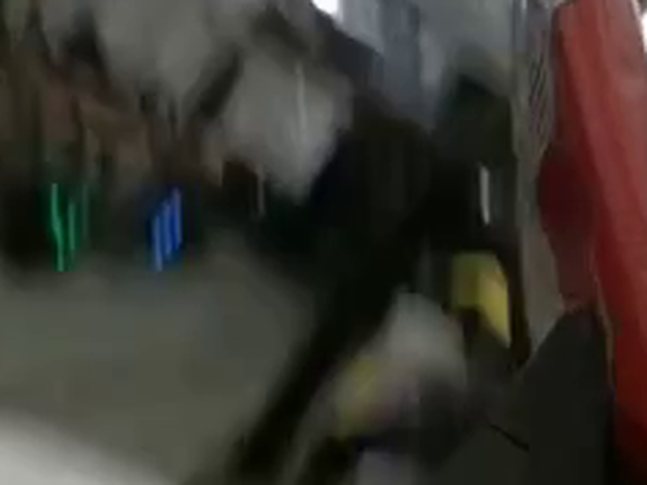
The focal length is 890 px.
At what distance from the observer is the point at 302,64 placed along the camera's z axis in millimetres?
4783

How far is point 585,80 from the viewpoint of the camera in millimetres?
85

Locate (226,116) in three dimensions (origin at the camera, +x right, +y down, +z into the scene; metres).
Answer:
(-0.476, -0.661, 4.844)

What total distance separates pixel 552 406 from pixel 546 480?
0.013m

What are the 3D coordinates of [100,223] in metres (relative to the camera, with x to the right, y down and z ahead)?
(-1.077, -0.104, 4.839)

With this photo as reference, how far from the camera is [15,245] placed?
188.19 inches

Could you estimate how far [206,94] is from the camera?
4.817m

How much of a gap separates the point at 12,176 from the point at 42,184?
0.134 metres

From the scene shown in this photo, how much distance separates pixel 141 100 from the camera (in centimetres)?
478.1

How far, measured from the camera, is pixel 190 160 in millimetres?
4874

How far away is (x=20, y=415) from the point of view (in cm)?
347.2

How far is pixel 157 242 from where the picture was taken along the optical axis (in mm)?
4886

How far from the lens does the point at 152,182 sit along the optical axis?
4.866 m

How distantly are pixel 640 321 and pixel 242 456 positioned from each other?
0.969 m

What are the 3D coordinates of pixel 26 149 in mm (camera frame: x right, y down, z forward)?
(-1384, -458, 4701)
